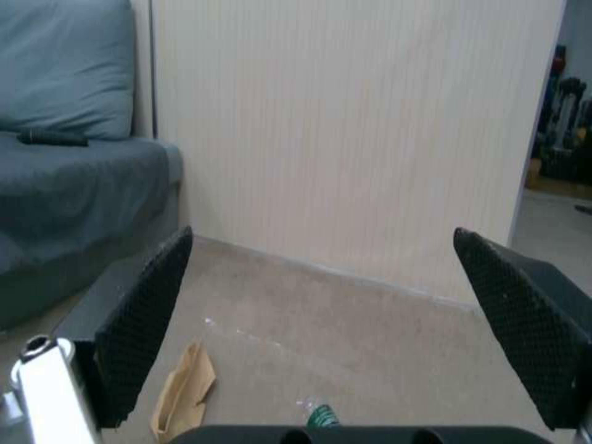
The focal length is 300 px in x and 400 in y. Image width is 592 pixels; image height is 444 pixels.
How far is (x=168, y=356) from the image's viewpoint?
0.696 meters

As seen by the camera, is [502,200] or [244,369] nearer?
[244,369]

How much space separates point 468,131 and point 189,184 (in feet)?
3.324

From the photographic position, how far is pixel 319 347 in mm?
758

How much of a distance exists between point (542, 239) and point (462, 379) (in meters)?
1.426

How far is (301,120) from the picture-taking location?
1044mm

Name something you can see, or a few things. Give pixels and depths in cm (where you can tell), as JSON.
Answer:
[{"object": "brown paper bag", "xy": [182, 395], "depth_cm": 58.7}, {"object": "green-labelled bottle", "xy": [322, 416]}]

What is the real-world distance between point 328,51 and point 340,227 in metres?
0.444

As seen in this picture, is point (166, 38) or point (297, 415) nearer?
point (297, 415)

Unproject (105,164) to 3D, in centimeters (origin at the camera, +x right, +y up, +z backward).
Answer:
(-55.4, 12.0, -86.0)

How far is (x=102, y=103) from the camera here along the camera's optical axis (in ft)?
3.469

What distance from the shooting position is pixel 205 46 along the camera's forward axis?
1088mm

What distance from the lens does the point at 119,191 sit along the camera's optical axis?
0.904 metres

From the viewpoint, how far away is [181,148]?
1209 millimetres

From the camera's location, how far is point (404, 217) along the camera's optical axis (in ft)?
3.316

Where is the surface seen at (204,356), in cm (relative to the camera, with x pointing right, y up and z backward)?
(-21.1, -22.8, -67.5)

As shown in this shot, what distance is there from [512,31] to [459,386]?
0.709m

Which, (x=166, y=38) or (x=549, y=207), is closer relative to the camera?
(x=166, y=38)
